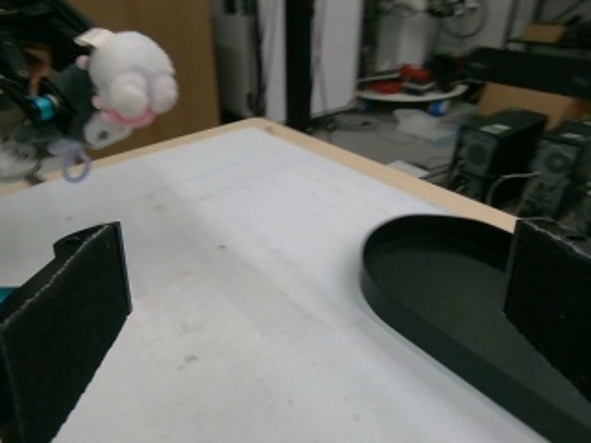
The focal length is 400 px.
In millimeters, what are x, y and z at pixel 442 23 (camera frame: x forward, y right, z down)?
(3204, 1148, -1559)

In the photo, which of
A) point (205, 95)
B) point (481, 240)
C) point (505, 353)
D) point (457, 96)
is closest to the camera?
point (505, 353)

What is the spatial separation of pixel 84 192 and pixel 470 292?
1.595 feet

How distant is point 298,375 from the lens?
291mm

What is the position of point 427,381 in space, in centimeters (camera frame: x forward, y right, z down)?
(28.9, 9.3, 11.3)

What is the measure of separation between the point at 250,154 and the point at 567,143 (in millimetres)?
1387

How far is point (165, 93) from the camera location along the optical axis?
10.19 inches

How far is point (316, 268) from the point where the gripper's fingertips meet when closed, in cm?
28.7

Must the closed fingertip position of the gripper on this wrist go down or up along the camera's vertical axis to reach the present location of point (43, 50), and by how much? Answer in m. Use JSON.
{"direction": "up", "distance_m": 0.141}

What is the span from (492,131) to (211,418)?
62.03 inches

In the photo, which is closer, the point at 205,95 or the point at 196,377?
the point at 196,377

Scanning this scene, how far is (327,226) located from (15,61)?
1.062 feet

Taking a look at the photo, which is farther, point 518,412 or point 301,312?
point 301,312

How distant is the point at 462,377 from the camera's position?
0.289 meters

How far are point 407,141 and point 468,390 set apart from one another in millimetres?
2328

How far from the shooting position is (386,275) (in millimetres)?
384

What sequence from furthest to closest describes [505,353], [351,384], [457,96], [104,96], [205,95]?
1. [457,96]
2. [205,95]
3. [505,353]
4. [351,384]
5. [104,96]

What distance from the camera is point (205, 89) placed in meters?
2.016

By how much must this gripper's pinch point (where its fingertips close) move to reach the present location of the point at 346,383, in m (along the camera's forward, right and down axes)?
(0.174, 0.034, 0.108)

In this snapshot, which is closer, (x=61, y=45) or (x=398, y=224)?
(x=61, y=45)

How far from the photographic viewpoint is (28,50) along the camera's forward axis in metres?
0.298

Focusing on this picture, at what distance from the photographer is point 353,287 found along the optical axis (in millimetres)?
372

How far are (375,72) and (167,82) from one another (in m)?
2.976

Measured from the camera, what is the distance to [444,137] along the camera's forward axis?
8.232ft

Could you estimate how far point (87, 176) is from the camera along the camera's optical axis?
22.70 inches

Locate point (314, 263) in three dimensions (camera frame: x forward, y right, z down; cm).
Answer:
(40.2, 1.9, 4.1)

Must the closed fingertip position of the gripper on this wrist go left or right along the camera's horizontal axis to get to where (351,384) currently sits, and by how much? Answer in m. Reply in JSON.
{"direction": "right", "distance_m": 0.037}
